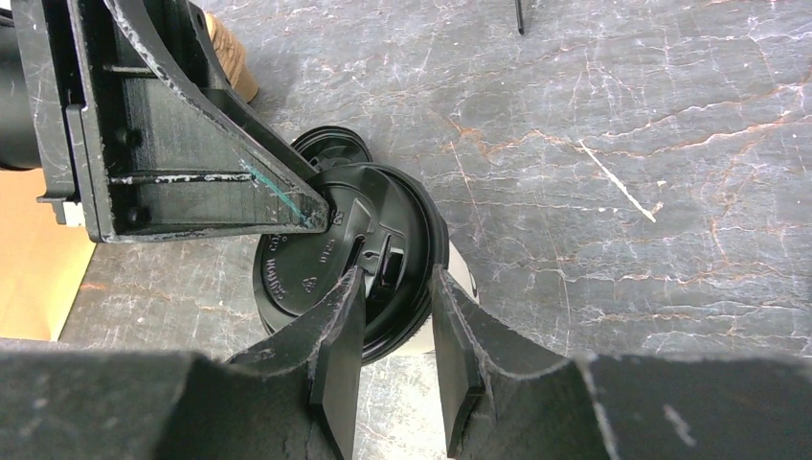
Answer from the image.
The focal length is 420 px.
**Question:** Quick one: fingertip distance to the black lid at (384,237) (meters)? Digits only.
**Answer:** 0.020

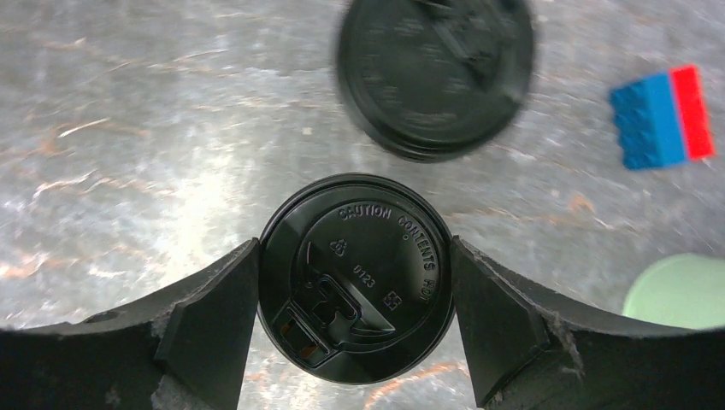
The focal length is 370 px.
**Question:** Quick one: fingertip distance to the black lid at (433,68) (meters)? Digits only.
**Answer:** 0.080

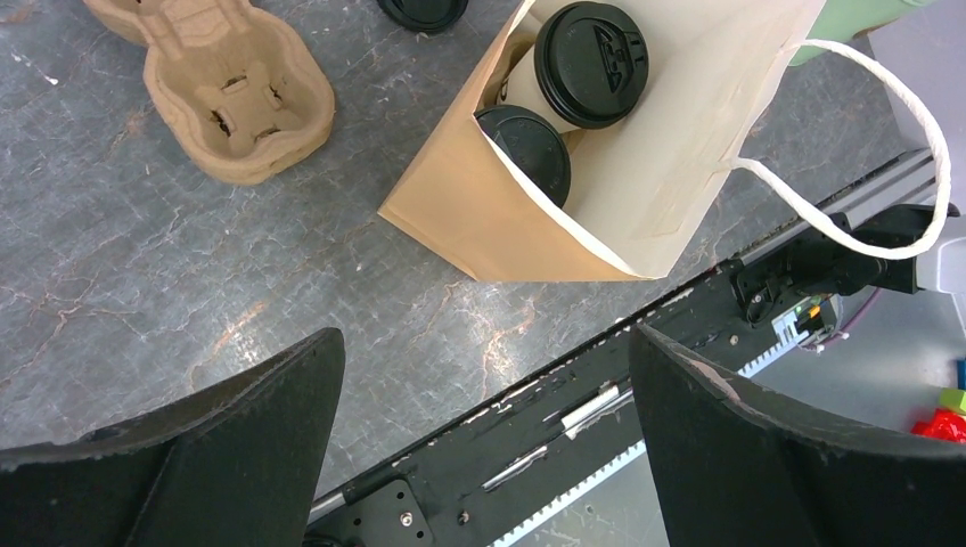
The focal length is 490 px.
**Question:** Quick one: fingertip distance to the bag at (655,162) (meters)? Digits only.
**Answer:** 0.188

